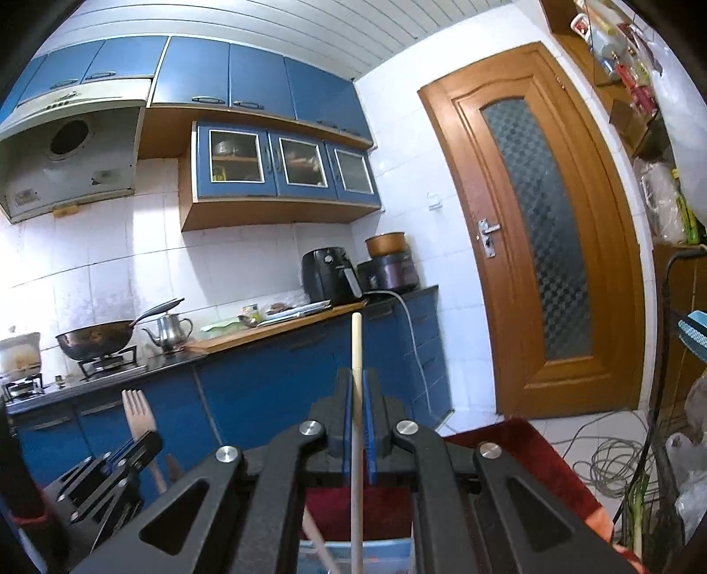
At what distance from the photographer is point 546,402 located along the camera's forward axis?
103.8cm

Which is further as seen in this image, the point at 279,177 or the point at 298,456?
the point at 279,177

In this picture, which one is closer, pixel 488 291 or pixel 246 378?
pixel 246 378

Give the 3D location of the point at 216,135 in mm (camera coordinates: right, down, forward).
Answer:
(-589, -731, 876)

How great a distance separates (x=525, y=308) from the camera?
1076 mm

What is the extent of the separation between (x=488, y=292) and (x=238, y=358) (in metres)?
1.10

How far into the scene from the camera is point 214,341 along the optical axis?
0.74 meters

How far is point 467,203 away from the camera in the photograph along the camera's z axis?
3.799ft

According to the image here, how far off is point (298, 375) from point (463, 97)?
150.4 centimetres

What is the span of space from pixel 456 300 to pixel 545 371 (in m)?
0.62

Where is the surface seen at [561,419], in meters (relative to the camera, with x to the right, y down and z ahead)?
(1.052, 0.572, 0.986)

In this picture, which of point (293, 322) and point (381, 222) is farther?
point (381, 222)

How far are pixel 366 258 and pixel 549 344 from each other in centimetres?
122.9

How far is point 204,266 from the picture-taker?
1.11 meters

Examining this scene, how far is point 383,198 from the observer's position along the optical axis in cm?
157.7

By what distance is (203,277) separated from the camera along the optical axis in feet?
3.64

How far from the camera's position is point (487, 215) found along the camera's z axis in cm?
110.5

